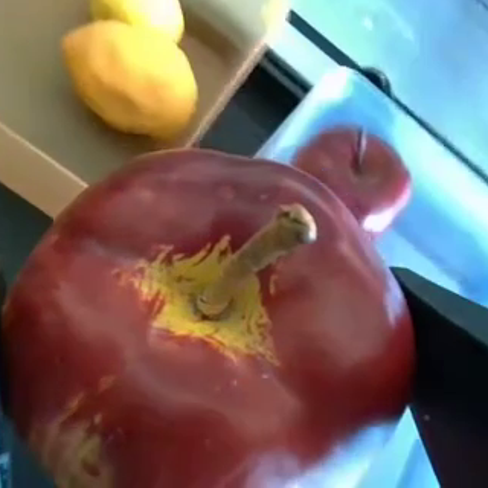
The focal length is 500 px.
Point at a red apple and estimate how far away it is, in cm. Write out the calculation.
Location: (208, 330)
Edges: (2, 318), (409, 318)
Size in the image = 409 − 2 = 407 px
True size ≈ 6.6 cm
Depth = focal length × true size ÷ size in the image = 500 × 6.6 ÷ 407 = 8.1 cm
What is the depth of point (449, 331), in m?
0.076
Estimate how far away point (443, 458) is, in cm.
8.0
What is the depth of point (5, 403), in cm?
7.8
